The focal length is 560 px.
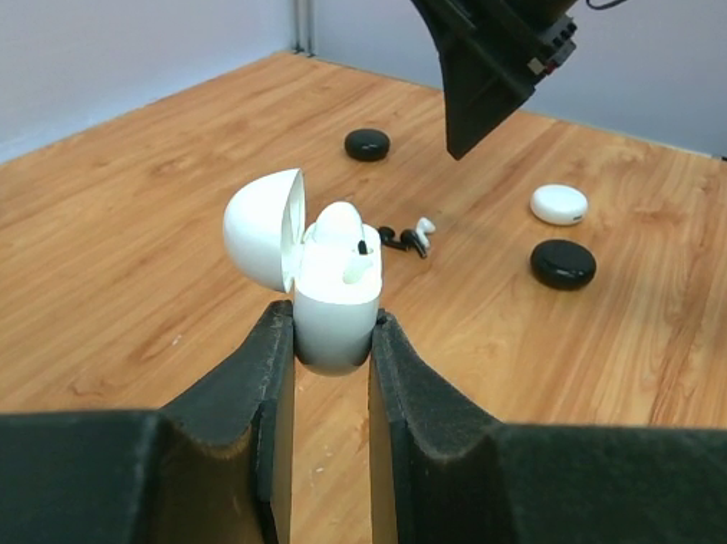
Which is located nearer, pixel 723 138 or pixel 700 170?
pixel 700 170

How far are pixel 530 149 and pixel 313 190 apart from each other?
252 millimetres

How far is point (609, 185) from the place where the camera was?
0.567m

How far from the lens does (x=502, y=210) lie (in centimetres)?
52.6

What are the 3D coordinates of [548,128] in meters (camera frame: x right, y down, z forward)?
(0.219, -0.171, 0.671)

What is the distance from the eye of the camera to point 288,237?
0.420ft

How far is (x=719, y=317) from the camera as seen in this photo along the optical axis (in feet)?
1.380

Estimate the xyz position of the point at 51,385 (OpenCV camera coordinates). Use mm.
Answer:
(-201, 73, 352)

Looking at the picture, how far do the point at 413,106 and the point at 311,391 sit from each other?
66.7 centimetres

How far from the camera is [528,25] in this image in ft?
1.093

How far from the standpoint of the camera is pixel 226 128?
654 mm

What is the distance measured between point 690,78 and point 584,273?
405 millimetres

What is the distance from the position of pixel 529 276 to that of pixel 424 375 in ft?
1.234

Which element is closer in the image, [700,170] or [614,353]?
[614,353]

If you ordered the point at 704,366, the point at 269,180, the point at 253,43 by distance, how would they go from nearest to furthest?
1. the point at 269,180
2. the point at 704,366
3. the point at 253,43

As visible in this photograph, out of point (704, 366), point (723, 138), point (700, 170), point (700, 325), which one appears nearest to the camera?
point (704, 366)

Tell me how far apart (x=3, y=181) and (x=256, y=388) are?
0.588m

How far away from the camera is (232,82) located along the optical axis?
770mm

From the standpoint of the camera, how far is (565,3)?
33.3 centimetres

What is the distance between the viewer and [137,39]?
2.253 feet

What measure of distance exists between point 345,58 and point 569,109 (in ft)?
1.235

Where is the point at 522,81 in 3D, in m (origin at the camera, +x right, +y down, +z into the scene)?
(0.098, -0.118, 0.346)

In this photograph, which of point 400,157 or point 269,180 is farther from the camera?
point 400,157
